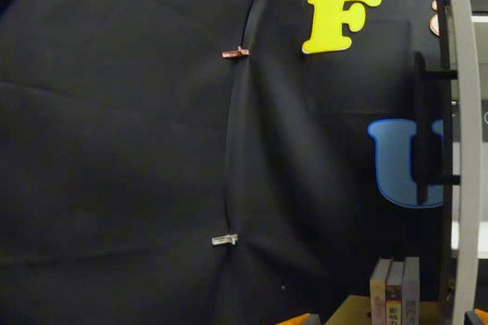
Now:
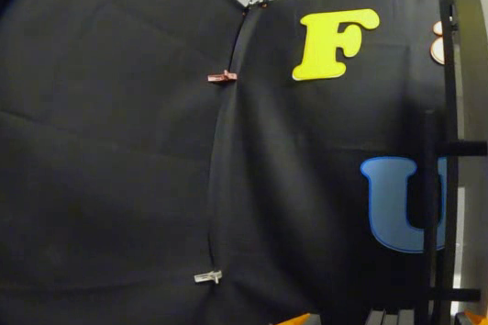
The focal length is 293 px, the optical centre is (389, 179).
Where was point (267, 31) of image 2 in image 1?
[276, 11]
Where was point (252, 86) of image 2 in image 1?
[264, 60]
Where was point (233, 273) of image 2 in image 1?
[248, 235]
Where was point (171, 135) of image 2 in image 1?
[190, 106]
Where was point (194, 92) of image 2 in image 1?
[209, 67]
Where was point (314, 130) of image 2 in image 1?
[323, 98]
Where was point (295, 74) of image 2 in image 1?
[305, 48]
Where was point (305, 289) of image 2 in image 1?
[316, 247]
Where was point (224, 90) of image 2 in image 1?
[237, 64]
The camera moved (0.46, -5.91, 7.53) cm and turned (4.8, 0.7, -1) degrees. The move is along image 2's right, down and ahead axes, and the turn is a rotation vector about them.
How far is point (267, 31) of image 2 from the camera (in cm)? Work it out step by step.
Same point in image 1: (276, 11)
Lens distortion: too large to triangulate
Depth: about 90.1 cm
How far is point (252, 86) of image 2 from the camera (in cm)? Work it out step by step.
Same point in image 1: (264, 60)
Lens distortion: too large to triangulate
Depth: about 86.9 cm
